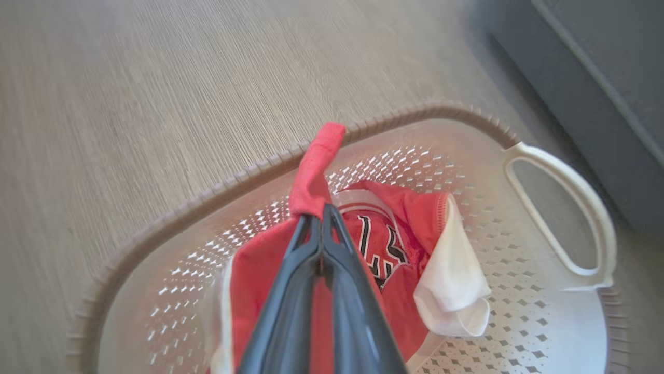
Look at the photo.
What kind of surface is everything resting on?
A wood-look floor

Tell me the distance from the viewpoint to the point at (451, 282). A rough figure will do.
roughly 18 centimeters

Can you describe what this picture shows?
A dark gripper pinches a piece of red fabric above a light-coloured perforated basket holding a red and white garment.

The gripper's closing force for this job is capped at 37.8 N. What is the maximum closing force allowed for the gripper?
37.8 N

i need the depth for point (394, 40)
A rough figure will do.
roughly 41 centimeters

